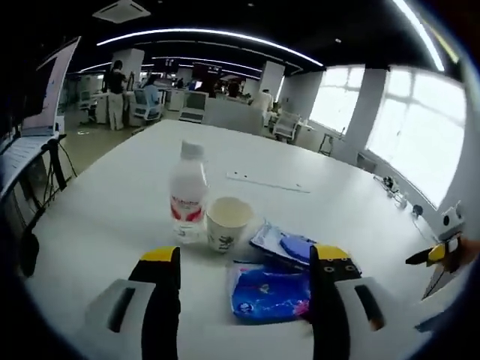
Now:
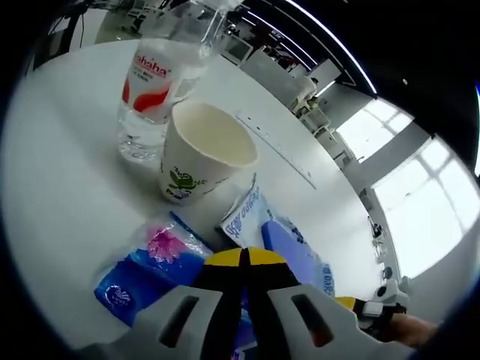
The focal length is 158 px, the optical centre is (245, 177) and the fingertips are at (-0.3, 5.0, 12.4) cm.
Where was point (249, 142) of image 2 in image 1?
[246, 205]
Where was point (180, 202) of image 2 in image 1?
[228, 250]
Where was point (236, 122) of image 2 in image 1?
[235, 198]
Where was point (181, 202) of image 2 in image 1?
[228, 250]
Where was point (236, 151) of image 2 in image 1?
[243, 214]
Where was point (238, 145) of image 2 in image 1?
[242, 211]
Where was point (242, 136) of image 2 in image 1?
[241, 204]
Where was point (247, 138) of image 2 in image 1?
[244, 204]
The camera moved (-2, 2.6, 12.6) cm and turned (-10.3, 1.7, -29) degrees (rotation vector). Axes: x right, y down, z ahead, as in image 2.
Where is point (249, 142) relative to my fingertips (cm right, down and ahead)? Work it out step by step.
In image 1: (246, 205)
Lens distortion: too large to triangulate
Depth by eye ≈ 13.7 cm
Right of the camera = (x − centre x) × depth ÷ focal length = (249 − 245) × 13.7 ÷ 158 = 0.3 cm
Down from the camera = (y − centre y) × depth ÷ focal length = (142 − 177) × 13.7 ÷ 158 = -3.0 cm
From the fingertips = (right, down, depth) − fingertips = (0.3, -3.0, 13.7) − (-0.3, 5.0, 12.4) = (0.6, -8.0, 1.3) cm
Between the fingers? no
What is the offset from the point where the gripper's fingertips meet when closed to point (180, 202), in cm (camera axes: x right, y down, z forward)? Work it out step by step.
In image 1: (228, 250)
Lens distortion: too large to triangulate
Depth by eye ≈ 14.0 cm
Right of the camera ≈ -6.2 cm
Down from the camera ≈ 2.4 cm
From the fingertips = (right, down, depth) − fingertips = (-6.2, 2.4, 14.0) − (-0.3, 5.0, 12.4) = (-5.9, -2.6, 1.6) cm
Between the fingers? no
